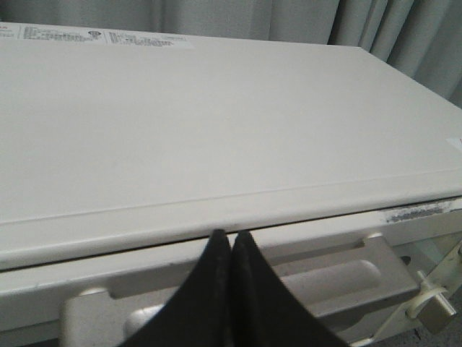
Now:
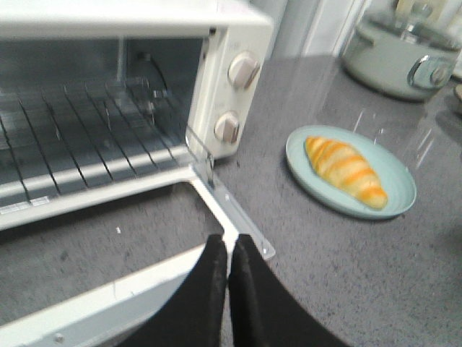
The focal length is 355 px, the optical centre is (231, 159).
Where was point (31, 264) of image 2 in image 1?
out of view
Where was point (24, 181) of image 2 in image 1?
out of view
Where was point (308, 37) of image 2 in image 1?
out of view
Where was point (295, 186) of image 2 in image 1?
out of view
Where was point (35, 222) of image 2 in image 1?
out of view
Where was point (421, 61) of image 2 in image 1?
out of view
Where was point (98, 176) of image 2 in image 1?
out of view
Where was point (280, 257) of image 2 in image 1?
out of view
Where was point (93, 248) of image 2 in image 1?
out of view
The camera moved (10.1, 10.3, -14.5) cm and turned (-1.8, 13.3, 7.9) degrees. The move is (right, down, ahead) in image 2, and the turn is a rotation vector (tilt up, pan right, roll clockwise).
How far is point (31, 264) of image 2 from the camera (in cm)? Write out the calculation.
Same point in image 1: out of view, so can't triangulate
Estimated depth ≈ 32.5 cm
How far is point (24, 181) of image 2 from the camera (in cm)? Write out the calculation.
Same point in image 1: out of view, so can't triangulate
Estimated depth ≈ 34.4 cm
